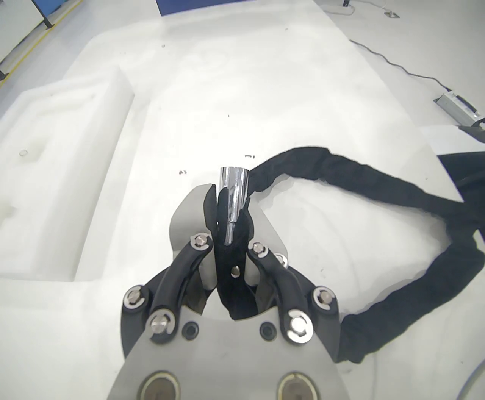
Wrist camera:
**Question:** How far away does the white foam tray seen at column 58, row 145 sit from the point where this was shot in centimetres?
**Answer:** 22.3

